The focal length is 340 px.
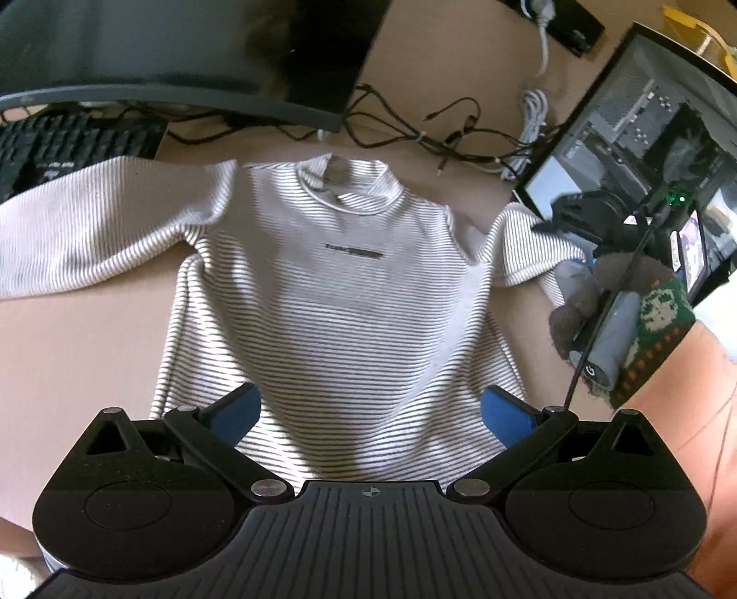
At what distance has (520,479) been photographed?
0.211 ft

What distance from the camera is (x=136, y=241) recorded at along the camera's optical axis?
23.5 centimetres

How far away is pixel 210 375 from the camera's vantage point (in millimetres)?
214

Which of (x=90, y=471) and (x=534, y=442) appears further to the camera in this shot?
(x=534, y=442)

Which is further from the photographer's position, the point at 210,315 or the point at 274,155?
the point at 274,155

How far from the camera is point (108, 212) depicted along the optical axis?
219mm

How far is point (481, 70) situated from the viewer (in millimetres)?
418

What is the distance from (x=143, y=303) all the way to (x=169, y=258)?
4.8 cm

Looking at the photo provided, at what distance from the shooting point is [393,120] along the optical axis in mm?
468

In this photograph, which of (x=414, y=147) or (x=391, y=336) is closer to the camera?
(x=391, y=336)

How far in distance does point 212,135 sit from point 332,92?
0.196 meters

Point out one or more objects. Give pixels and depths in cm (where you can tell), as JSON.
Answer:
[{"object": "dark curved monitor", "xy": [184, 46], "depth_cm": 20.4}, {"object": "striped long-sleeved shirt", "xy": [332, 300], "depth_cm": 28.7}, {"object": "black keyboard", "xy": [69, 148]}, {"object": "green patterned cuff", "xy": [662, 316]}]

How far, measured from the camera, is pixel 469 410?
0.271 m

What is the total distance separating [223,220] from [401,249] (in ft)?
0.588

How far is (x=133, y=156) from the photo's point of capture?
24.6 centimetres

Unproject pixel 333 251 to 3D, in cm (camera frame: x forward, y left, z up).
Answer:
(31.9, 2.9, 5.2)

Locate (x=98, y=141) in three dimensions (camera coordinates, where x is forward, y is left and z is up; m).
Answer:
(0.232, 0.258, 0.161)

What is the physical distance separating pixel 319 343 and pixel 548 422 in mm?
195
